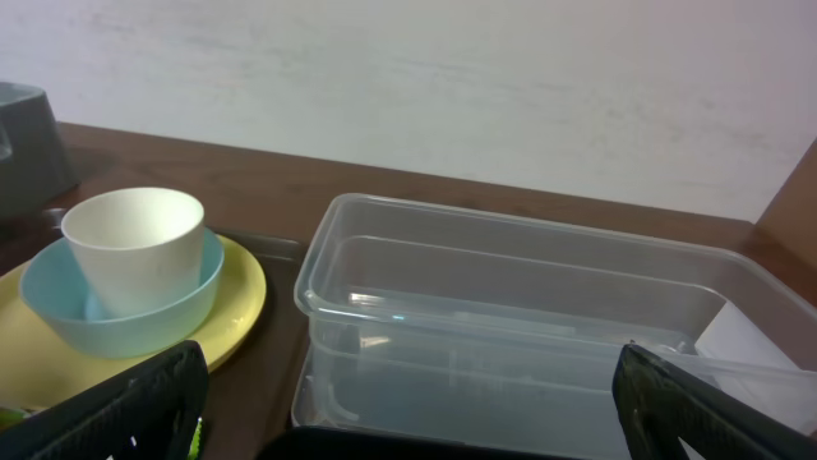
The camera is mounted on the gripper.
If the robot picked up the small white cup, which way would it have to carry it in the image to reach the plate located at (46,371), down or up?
Down.
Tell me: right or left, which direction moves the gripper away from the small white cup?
Right.
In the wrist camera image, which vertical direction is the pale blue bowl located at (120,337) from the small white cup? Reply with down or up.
Down.
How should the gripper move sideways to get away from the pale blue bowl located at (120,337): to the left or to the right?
Right.
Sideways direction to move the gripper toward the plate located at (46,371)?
Left.
